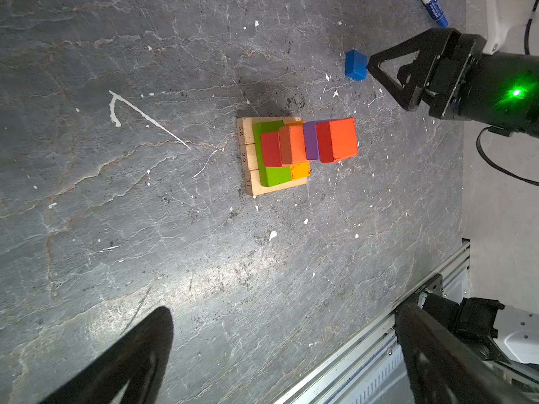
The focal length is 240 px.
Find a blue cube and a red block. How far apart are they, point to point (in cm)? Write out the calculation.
Blue cube: pixel (355, 59), depth ≈ 32.8 cm
Red block: pixel (270, 138), depth ≈ 21.7 cm
Gap across the image ≈ 16.3 cm
Depth gap = 32.8 - 21.7 = 11.1 cm
Distance = √(gap across the image² + depth gap²) = √(16.3² + 11.1²) = 19.7 cm
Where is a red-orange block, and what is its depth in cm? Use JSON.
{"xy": [336, 132], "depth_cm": 18.3}
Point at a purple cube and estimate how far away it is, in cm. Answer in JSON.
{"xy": [310, 125], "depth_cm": 19.3}
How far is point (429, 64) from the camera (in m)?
0.217
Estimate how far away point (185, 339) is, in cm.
22.7
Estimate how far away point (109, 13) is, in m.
0.179
